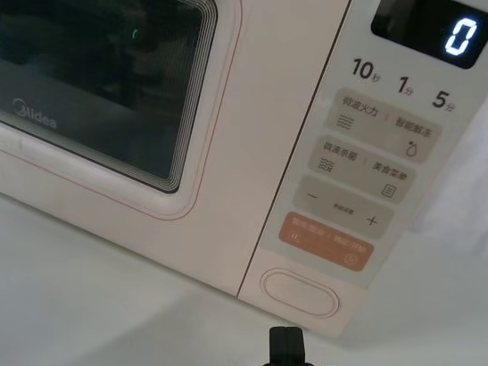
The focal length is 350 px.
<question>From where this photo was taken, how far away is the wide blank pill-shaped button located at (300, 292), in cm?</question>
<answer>24.9 centimeters</answer>
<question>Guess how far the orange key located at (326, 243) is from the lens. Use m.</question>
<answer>0.227 meters</answer>
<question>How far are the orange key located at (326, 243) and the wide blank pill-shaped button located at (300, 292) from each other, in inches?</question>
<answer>1.8 inches</answer>
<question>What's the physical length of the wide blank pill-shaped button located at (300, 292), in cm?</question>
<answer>5.8 centimeters</answer>
